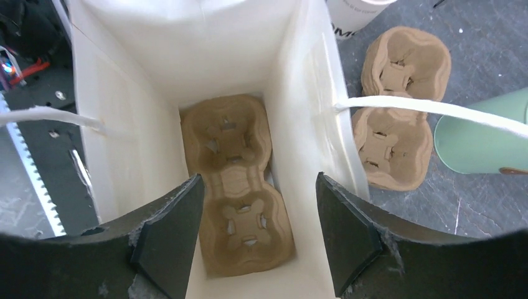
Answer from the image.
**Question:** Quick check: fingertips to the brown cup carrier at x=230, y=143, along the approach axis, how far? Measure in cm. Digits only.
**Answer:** 13.7

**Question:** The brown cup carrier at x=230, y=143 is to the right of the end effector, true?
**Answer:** no

